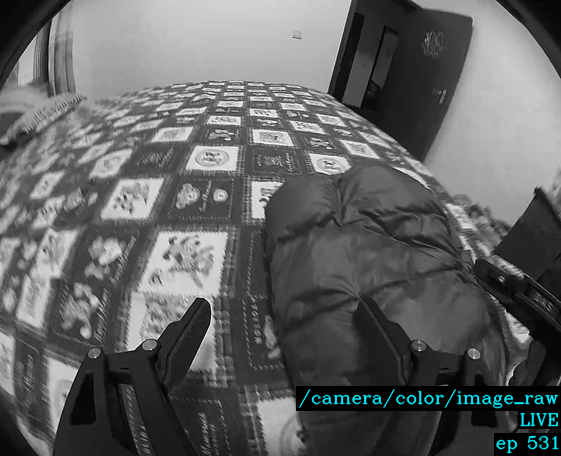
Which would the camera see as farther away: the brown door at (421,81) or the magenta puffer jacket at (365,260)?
The brown door
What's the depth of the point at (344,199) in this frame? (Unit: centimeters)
16.5cm
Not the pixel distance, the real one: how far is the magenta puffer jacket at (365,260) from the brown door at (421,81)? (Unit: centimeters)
235.2cm
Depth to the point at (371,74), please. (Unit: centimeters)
277.3cm
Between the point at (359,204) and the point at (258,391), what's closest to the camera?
The point at (258,391)
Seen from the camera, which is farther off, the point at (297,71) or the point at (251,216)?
The point at (297,71)
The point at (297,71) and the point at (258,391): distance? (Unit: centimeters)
216.6cm
